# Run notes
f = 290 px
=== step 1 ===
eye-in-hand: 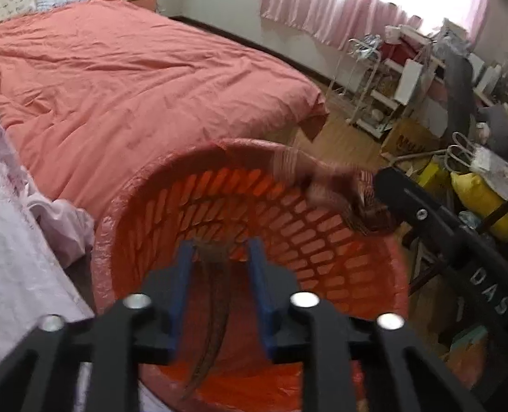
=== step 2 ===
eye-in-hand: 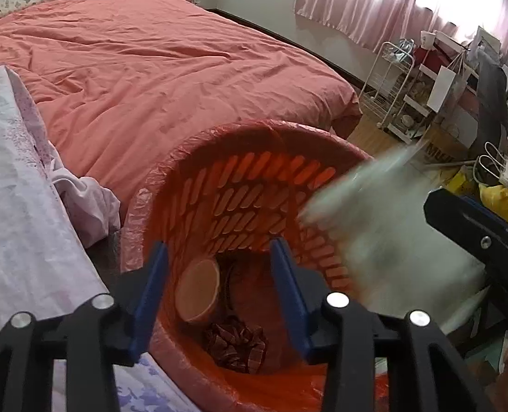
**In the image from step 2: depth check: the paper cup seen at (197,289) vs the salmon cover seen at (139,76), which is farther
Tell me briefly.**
Looks like the salmon cover.

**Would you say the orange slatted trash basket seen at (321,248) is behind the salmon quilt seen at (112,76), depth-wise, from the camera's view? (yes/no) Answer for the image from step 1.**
no

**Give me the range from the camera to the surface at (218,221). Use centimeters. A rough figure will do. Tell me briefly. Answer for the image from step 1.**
Looks like 38 cm.

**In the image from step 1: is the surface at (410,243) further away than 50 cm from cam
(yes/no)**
yes

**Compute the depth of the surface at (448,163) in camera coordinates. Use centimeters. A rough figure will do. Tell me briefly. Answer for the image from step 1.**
Roughly 121 cm from the viewpoint.

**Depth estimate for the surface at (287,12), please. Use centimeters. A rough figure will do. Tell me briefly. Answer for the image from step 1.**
The camera is 197 cm from the surface at (287,12).

